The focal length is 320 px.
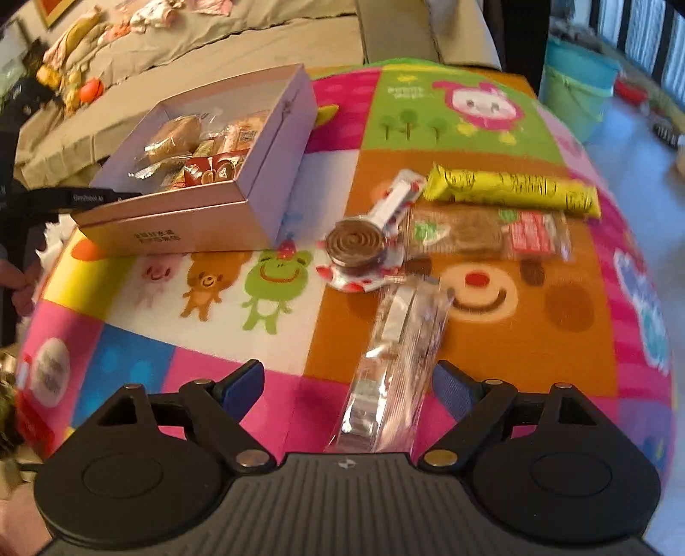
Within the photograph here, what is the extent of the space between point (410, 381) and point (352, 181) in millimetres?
170

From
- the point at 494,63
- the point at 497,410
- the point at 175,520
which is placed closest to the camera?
the point at 175,520

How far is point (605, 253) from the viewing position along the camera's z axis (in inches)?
7.21

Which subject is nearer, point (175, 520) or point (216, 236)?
point (175, 520)

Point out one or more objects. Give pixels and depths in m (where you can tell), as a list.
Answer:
- clear-wrapped snack bar [394, 368]
- yellow bar [510, 190]: 0.201 m
- spiral lollipop [358, 246]: 0.203 m
- flat cracker packet [484, 233]: 0.196 m
- cartoon play mat [535, 325]: 0.167 m

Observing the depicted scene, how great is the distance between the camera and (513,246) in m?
0.191

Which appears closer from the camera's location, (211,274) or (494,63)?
(211,274)

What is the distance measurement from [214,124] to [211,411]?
0.380 meters

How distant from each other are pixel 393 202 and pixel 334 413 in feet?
0.499

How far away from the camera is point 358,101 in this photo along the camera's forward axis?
321 mm

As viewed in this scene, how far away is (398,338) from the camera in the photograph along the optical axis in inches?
6.54

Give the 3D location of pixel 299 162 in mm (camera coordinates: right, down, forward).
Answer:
(-43, -116, 275)

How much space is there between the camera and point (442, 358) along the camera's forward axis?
0.170 metres

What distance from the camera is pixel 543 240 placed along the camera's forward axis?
7.34 inches

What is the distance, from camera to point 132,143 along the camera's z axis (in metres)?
0.274

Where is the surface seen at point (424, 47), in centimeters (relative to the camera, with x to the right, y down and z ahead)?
(17.7, -54.3, 55.0)

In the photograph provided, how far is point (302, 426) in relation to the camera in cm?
16.5

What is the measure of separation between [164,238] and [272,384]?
151 mm
